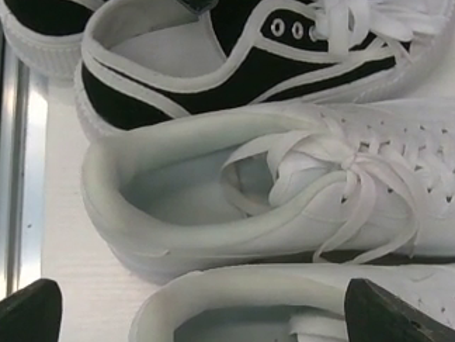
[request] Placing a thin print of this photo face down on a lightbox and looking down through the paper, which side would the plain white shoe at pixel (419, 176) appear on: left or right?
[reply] left
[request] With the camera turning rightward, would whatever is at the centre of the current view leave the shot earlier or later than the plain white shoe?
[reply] earlier
